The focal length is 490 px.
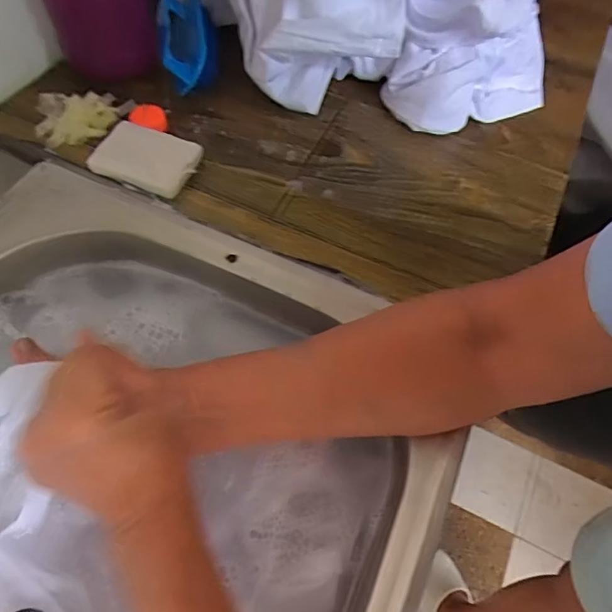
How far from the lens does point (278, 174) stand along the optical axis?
0.433 metres

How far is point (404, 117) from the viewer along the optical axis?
1.521ft

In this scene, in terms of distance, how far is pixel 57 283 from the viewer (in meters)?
0.411

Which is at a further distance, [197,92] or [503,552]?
[503,552]

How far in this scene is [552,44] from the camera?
0.558 meters

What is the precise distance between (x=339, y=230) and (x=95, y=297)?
0.692 feet

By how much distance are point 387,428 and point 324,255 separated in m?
0.148

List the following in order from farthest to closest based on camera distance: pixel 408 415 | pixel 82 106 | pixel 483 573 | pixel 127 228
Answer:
1. pixel 483 573
2. pixel 82 106
3. pixel 127 228
4. pixel 408 415

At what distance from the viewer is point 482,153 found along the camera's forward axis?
465 mm

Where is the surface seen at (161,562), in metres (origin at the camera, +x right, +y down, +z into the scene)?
(-0.070, 0.125, 0.239)

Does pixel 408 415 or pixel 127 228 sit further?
pixel 127 228

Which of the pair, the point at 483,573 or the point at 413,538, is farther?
the point at 483,573

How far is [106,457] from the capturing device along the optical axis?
24.6 cm

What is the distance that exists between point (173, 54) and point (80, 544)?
1.336ft

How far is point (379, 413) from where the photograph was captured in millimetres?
305

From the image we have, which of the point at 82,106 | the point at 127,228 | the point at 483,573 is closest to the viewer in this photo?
the point at 127,228

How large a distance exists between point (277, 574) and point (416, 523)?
0.094 metres

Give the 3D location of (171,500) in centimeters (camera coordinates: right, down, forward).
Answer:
(-7.1, 10.3, 25.8)

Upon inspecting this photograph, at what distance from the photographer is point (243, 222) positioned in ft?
1.337

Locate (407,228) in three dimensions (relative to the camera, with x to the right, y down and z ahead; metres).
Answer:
(0.086, -0.066, 0.413)

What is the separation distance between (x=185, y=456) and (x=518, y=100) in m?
0.461

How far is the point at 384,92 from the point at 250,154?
15.2cm

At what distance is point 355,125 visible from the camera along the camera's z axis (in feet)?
1.541
